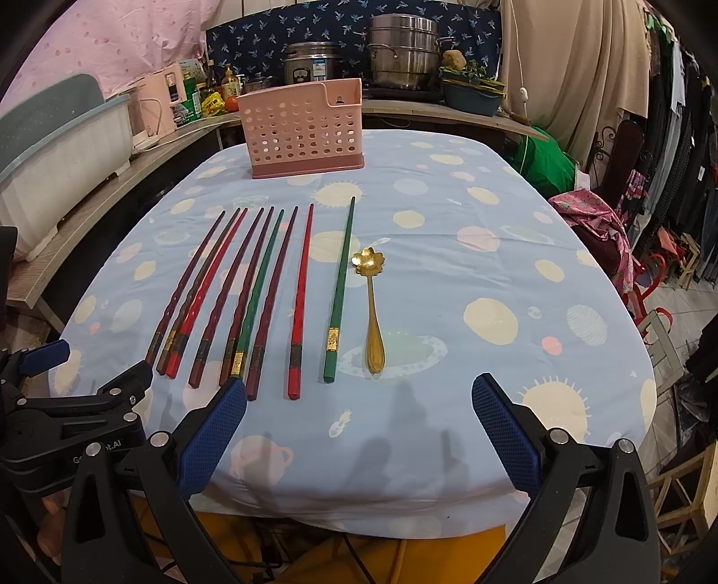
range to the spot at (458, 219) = 0.297 m
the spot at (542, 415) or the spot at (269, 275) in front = The spot at (542, 415)
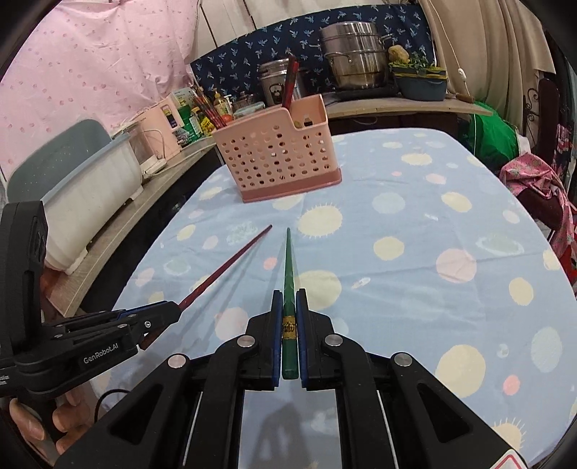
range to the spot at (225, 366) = 0.061 m
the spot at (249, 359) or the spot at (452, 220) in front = The spot at (249, 359)
